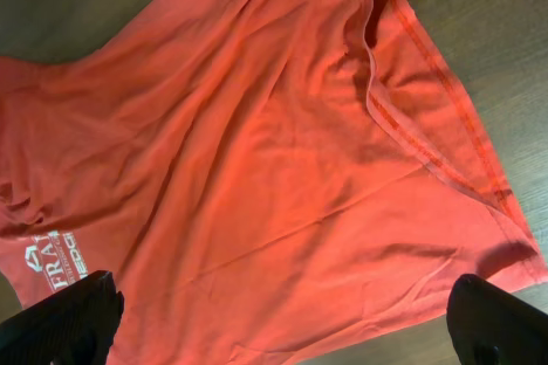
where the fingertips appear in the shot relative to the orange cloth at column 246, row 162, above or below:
below
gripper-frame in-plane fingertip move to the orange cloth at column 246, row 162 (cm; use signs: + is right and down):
[-4, 11]
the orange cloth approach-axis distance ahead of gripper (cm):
30
